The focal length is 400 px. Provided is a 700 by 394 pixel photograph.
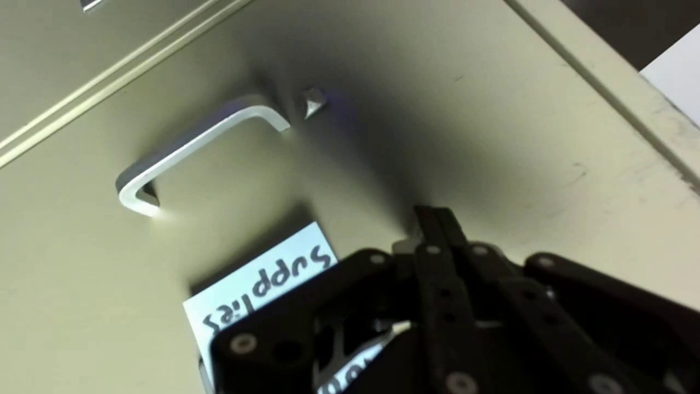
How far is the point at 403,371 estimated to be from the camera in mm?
82

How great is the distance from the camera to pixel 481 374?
0.071 m

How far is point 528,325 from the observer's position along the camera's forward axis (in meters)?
0.087

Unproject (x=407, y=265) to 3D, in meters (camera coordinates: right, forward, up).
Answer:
(0.017, 0.127, -0.021)

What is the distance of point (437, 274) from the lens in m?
0.108

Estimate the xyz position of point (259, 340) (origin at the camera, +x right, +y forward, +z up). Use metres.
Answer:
(-0.020, 0.087, -0.031)

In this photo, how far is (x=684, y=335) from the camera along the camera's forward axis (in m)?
0.092

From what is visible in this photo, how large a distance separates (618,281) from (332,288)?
7.9 cm

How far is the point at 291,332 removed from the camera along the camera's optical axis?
0.090 meters

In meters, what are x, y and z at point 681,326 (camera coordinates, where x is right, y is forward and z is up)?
(0.077, 0.094, -0.030)

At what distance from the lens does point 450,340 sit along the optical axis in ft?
0.260

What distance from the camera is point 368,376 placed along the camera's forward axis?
81 mm

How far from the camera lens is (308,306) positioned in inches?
3.84
